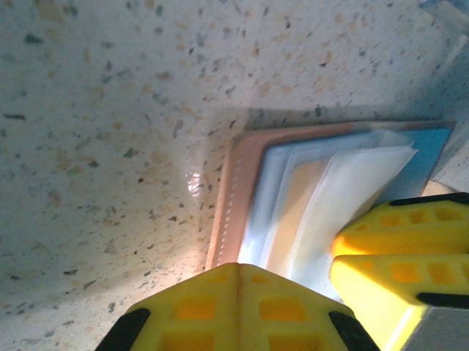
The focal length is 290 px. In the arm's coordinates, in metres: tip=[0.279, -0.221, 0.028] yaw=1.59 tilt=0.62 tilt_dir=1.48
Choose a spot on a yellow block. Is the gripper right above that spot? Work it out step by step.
Yellow block: at (399, 274)
Where the gripper would land: (216, 254)
Error right in the picture ~ 0.061 m
Error up in the picture ~ -0.014 m
Picture right, in the arm's axes = (cos(yaw), sin(yaw)) = (cos(1.59), sin(1.59)) = (-0.019, 1.000)
Picture up, in the arm's axes = (-sin(yaw), cos(yaw)) = (-1.000, -0.019)
Move = error right * picture right + error up * picture up = 0.061 * (-0.019, 1.000) + (-0.014) * (-1.000, -0.019) = (0.013, 0.061) m
Goal = tip + move = (0.279, -0.221) + (0.013, 0.061) = (0.292, -0.160) m
Length of the move = sqrt(0.013**2 + 0.061**2) = 0.062 m
Lined up (within 0.02 m)? 0.062 >= 0.02, so no
